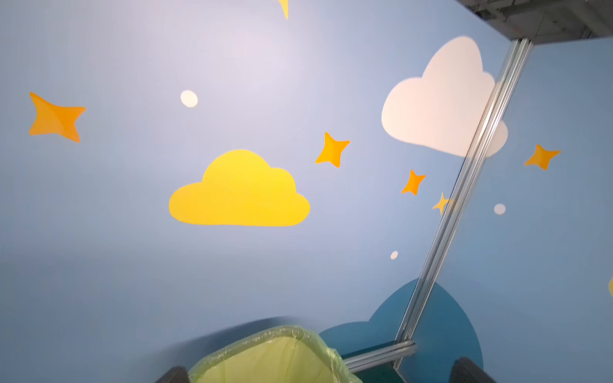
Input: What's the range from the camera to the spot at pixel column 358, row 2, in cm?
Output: approximately 43.0 centimetres
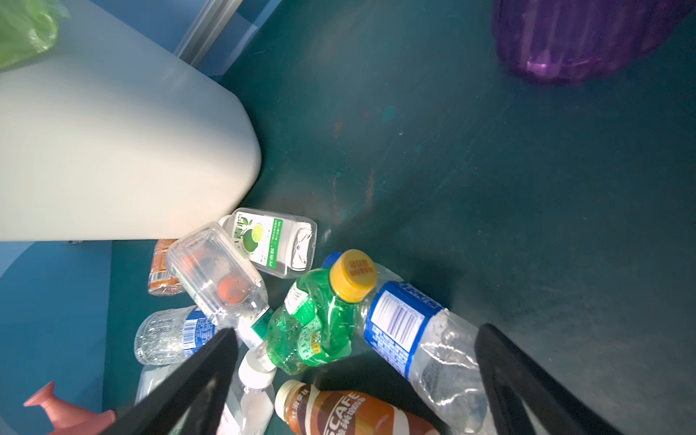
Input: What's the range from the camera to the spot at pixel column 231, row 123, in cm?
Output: approximately 33.6 centimetres
